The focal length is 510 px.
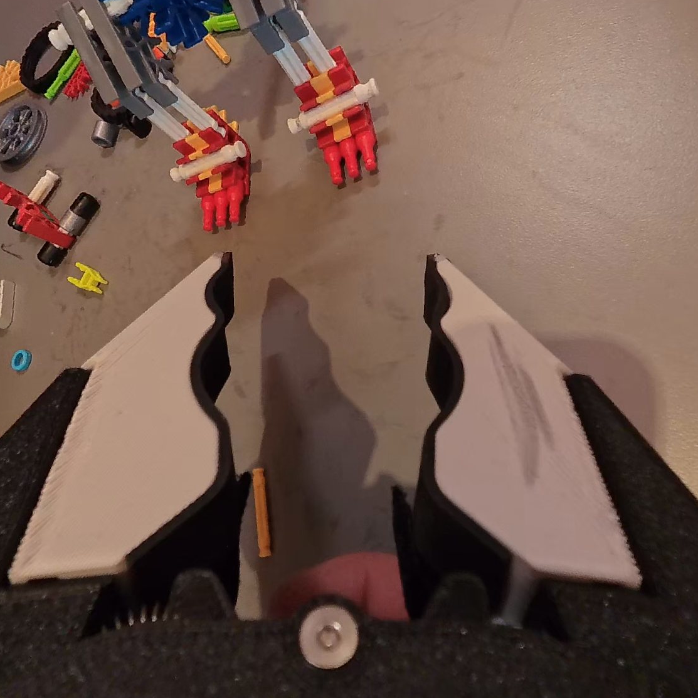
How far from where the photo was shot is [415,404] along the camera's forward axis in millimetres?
150

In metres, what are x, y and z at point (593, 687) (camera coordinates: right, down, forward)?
(0.023, 0.032, 0.051)

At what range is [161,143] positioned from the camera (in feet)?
0.74

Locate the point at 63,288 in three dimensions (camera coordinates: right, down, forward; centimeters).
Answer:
(-13.4, -3.0, 23.0)

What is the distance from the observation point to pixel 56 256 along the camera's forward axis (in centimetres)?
23.0

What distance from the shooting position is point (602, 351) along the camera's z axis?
133mm

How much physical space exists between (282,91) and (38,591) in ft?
0.64

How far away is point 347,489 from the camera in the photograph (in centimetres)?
15.3

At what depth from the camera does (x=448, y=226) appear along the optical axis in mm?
158

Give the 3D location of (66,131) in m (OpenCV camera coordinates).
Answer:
(-0.154, -0.119, 0.260)

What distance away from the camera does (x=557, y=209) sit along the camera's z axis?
145 millimetres

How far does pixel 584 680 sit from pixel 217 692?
0.114 feet

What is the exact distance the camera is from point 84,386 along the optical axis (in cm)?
8.7

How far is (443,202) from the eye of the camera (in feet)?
0.53
